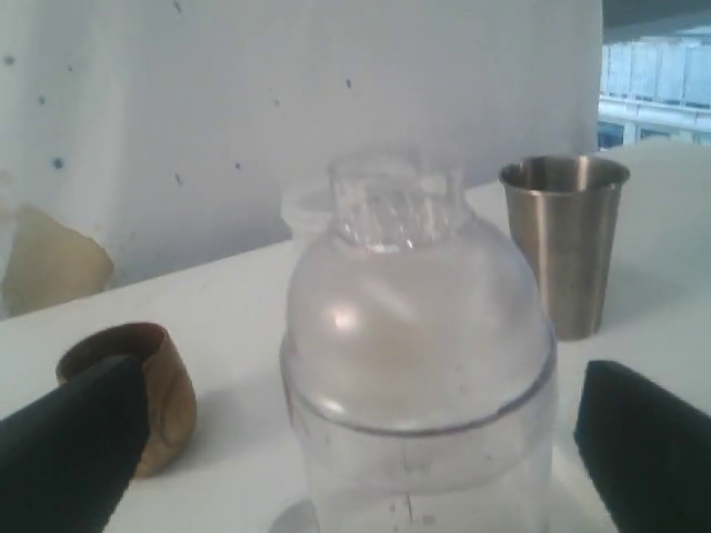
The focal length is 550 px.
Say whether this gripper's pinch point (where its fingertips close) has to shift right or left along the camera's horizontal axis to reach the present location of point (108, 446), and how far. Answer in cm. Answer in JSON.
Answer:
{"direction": "left", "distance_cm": 4.7}

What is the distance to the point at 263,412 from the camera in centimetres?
39.2

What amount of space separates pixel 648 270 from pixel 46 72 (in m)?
0.622

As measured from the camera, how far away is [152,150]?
630 millimetres

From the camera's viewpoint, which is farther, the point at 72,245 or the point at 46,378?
the point at 72,245

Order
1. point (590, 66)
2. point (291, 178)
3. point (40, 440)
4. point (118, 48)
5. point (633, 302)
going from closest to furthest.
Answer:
point (40, 440) < point (633, 302) < point (118, 48) < point (291, 178) < point (590, 66)

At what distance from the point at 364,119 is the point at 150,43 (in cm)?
27.6

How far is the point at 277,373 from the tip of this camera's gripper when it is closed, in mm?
327

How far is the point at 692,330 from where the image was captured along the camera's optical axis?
422 millimetres

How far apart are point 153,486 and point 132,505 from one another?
15 mm

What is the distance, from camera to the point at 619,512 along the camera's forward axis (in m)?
0.104

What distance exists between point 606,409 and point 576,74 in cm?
86.1

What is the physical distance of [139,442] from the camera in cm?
11.6

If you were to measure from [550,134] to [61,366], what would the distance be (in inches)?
30.21

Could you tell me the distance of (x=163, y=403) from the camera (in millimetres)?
337

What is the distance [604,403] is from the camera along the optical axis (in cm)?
10.8

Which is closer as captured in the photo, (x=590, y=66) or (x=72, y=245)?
(x=72, y=245)

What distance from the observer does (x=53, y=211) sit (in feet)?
1.981

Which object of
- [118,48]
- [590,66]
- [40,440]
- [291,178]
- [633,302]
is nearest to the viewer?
[40,440]

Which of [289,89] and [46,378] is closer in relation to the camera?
[46,378]

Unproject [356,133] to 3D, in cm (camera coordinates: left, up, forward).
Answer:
(-0.2, 14.5, 73.4)

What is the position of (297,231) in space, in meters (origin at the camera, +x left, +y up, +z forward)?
(0.040, 0.007, 0.377)

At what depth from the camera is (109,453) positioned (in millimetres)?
103

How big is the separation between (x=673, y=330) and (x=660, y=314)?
0.023 m

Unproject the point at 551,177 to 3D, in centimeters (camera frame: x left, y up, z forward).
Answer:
(-15.9, 5.2, 44.2)

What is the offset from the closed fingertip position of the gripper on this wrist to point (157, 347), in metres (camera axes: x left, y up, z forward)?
(0.131, -0.037, 0.242)

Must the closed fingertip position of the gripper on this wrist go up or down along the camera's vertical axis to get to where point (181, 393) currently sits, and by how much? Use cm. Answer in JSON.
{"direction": "down", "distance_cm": 6.5}
